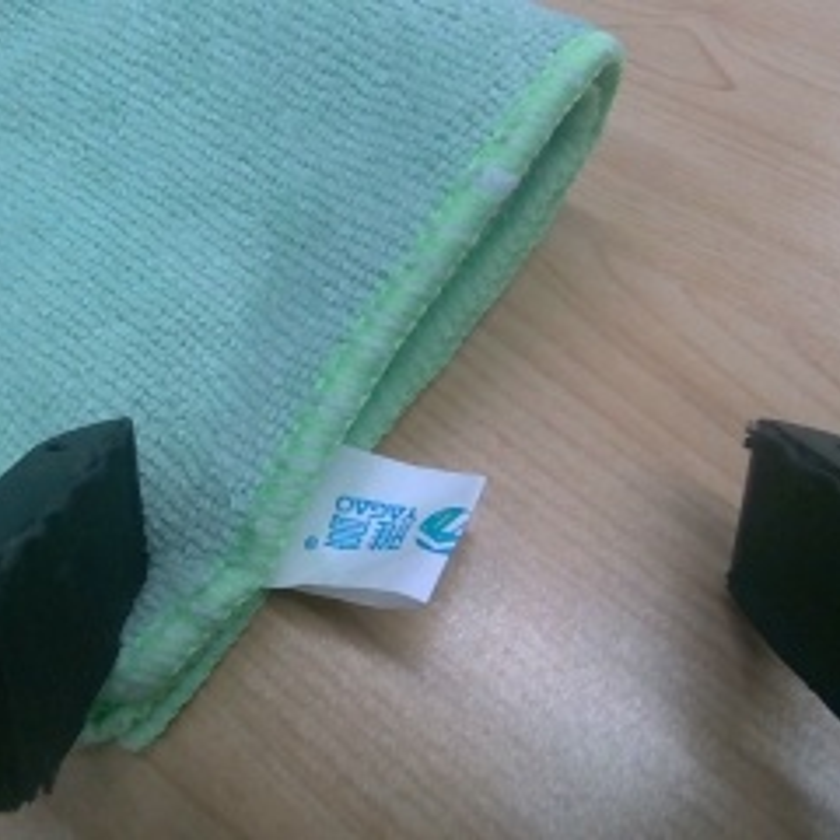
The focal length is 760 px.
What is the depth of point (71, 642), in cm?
7.1
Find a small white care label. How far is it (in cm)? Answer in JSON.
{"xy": [386, 516], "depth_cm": 9.0}
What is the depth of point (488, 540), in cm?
10.4
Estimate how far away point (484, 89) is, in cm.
9.1
